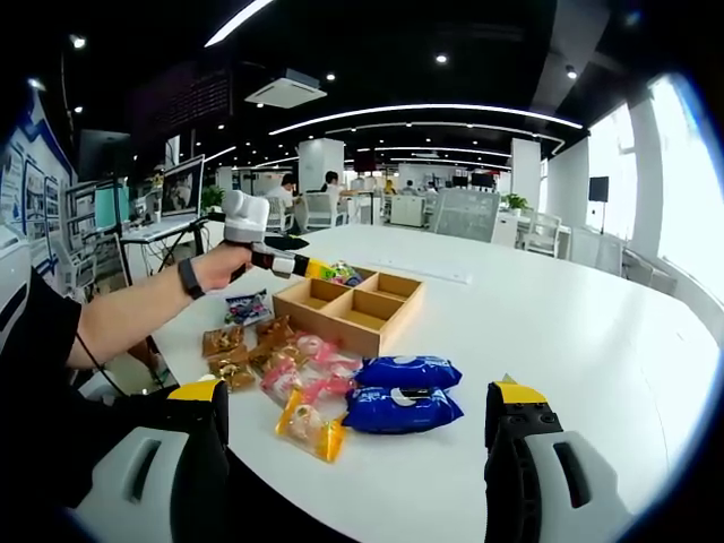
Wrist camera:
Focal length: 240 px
What's nearer the camera in this picture, the surface at column 501, row 114 or the surface at column 436, row 311?

The surface at column 436, row 311

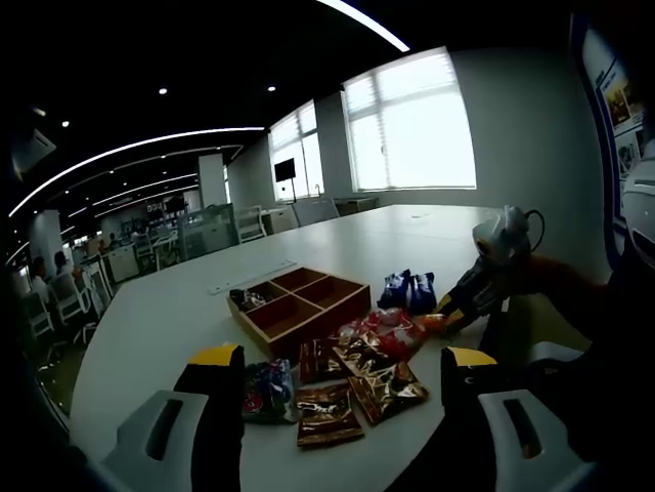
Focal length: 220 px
What's nearer the camera in this picture, the surface at column 203, row 158 or the surface at column 424, row 163?

The surface at column 424, row 163

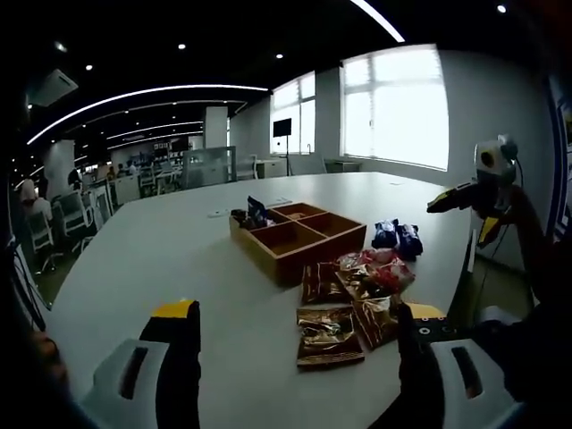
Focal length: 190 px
What's nearer the camera in this picture, the surface at column 334, row 304 or the surface at column 360, row 345?

The surface at column 360, row 345

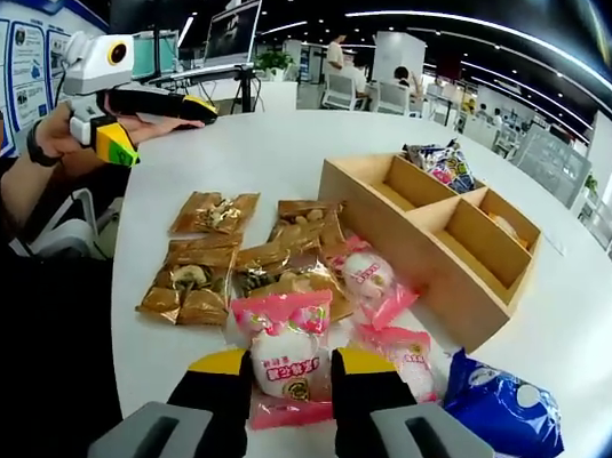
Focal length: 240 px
What's nearer the camera in this picture, the surface at column 331, row 105 or the surface at column 213, row 295?

The surface at column 213, row 295

